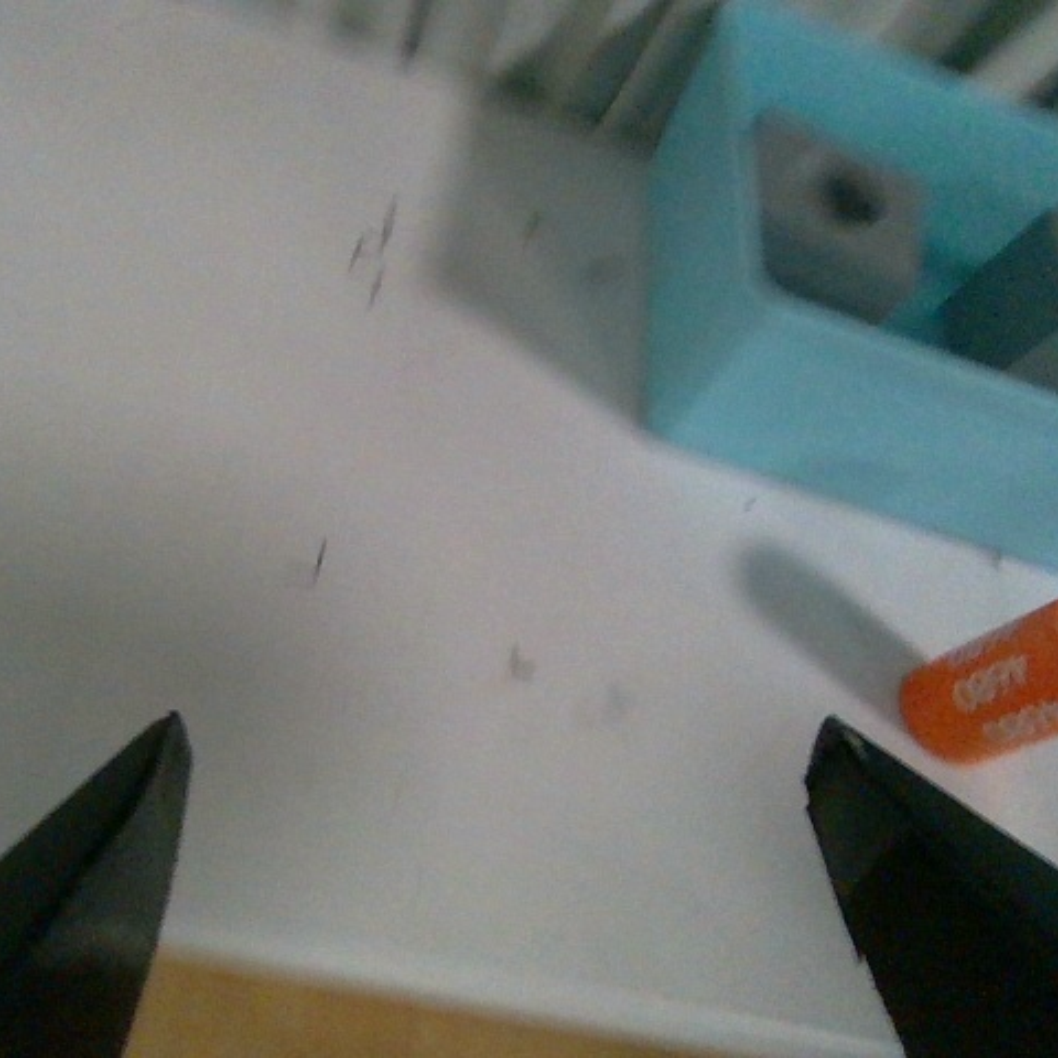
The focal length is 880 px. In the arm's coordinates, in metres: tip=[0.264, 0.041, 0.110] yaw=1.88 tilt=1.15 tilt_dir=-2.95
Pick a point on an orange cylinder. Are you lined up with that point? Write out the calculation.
Orange cylinder: pixel (1021, 684)
Where the gripper would land if lowered straight down: (236, 990)
Gap right in the picture ≈ 0.275 m
Gap up in the picture ≈ 0.107 m
Picture right, in the arm's axes = (cos(yaw), sin(yaw)) = (cos(1.88), sin(1.88)) = (-0.304, 0.953)
Picture up, in the arm's axes = (-sin(yaw), cos(yaw)) = (-0.953, -0.304)
Move = gap right × picture right + gap up × picture up = 0.275 × (-0.304, 0.953) + 0.107 × (-0.953, -0.304) = (-0.186, 0.230) m
New position = tip + move = (0.264, 0.041) + (-0.186, 0.230) = (0.078, 0.271) m
Length of the move = √((-0.186)² + 0.230²) = 0.296 m
Lined up (within 0.02 m)? 0.296 ≥ 0.02, so no
